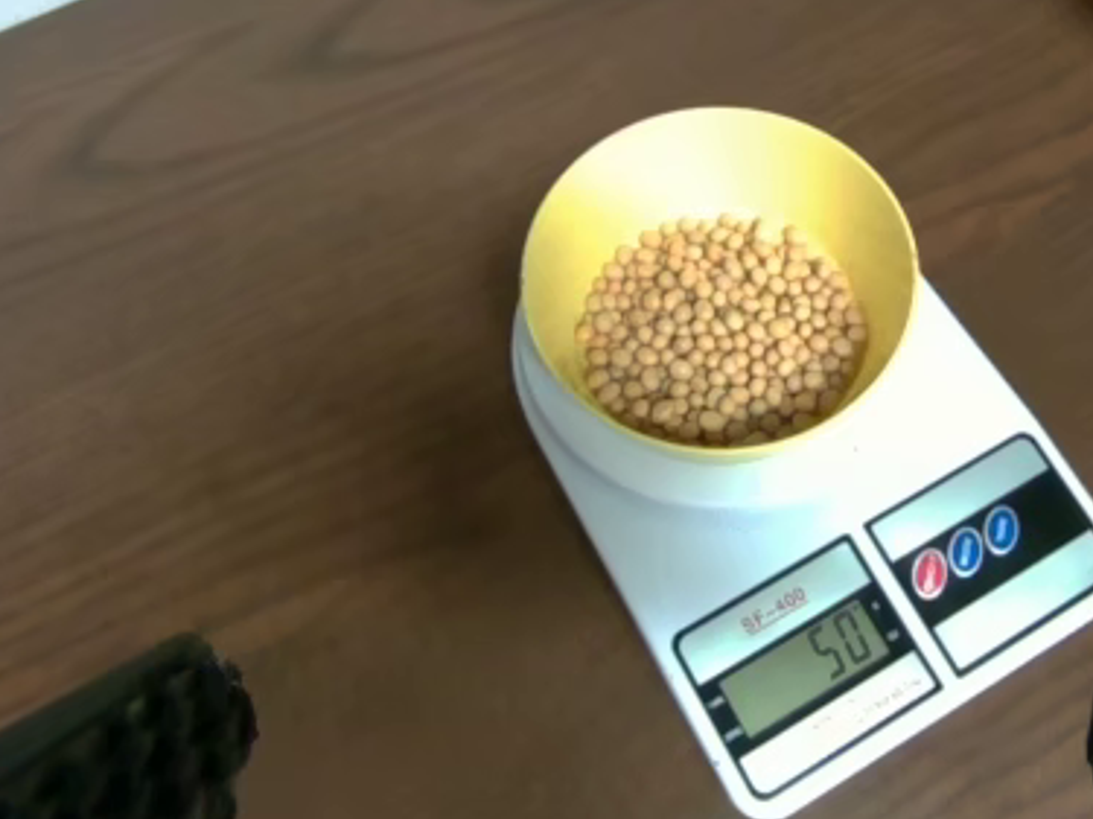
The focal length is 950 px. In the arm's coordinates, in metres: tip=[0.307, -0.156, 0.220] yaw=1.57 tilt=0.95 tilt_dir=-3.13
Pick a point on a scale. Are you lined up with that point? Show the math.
Scale: pixel (902, 607)
Spot straight below the gripper: (684, 814)
Gap right in the picture ≈ 0.070 m
Gap up in the picture ≈ 0.060 m
Picture right, in the arm's axes = (cos(yaw), sin(yaw)) = (cos(1.57), sin(1.57)) = (0.001, 1.000)
Picture up, in the arm's axes = (-sin(yaw), cos(yaw)) = (-1.000, 0.001)
Move = gap right × picture right + gap up × picture up = 0.070 × (0.001, 1.000) + 0.060 × (-1.000, 0.001) = (-0.060, 0.070) m
Goal = tip + move = (0.307, -0.156) + (-0.060, 0.070) = (0.247, -0.086) m
Length of the move = √((-0.060)² + 0.070²) = 0.092 m
Lined up (within 0.02 m)? 0.092 ≥ 0.02, so no
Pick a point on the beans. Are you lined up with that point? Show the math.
Beans: pixel (721, 330)
Spot straight below the gripper: (684, 814)
Gap right in the picture ≈ 0.013 m
Gap up in the picture ≈ 0.141 m
Picture right, in the arm's axes = (cos(yaw), sin(yaw)) = (cos(1.57), sin(1.57)) = (0.001, 1.000)
Picture up, in the arm's axes = (-sin(yaw), cos(yaw)) = (-1.000, 0.001)
Move = gap right × picture right + gap up × picture up = 0.013 × (0.001, 1.000) + 0.141 × (-1.000, 0.001) = (-0.141, 0.013) m
Goal = tip + move = (0.307, -0.156) + (-0.141, 0.013) = (0.166, -0.143) m
Length of the move = √((-0.141)² + 0.013²) = 0.142 m
Lined up (within 0.02 m)? 0.142 ≥ 0.02, so no
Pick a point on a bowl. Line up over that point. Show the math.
Bowl: pixel (858, 199)
Spot straight below the gripper: (684, 814)
Gap right in the picture ≈ 0.057 m
Gap up in the picture ≈ 0.176 m
Picture right, in the arm's axes = (cos(yaw), sin(yaw)) = (cos(1.57), sin(1.57)) = (0.001, 1.000)
Picture up, in the arm's axes = (-sin(yaw), cos(yaw)) = (-1.000, 0.001)
Move = gap right × picture right + gap up × picture up = 0.057 × (0.001, 1.000) + 0.176 × (-1.000, 0.001) = (-0.176, 0.057) m
Goal = tip + move = (0.307, -0.156) + (-0.176, 0.057) = (0.131, -0.099) m
Length of the move = √((-0.176)² + 0.057²) = 0.185 m
Already lined up (within 0.02 m)? 0.185 ≥ 0.02, so no
